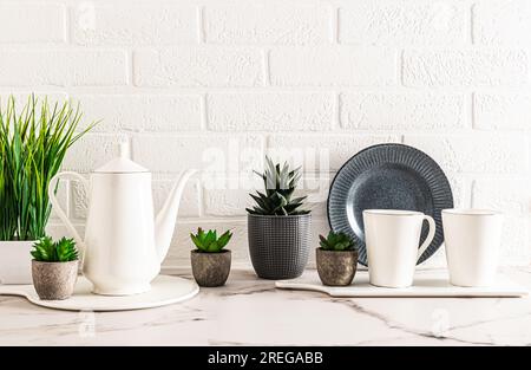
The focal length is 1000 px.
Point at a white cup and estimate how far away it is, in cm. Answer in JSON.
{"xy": [394, 245], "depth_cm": 143.4}
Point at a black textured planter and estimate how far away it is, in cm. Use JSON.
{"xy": [279, 245], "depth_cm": 151.9}
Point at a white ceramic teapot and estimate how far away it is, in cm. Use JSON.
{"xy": [122, 226], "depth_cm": 139.7}
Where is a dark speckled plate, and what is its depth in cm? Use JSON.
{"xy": [388, 190], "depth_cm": 162.6}
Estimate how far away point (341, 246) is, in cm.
145.6
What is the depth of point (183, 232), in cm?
165.0
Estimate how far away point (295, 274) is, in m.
1.539
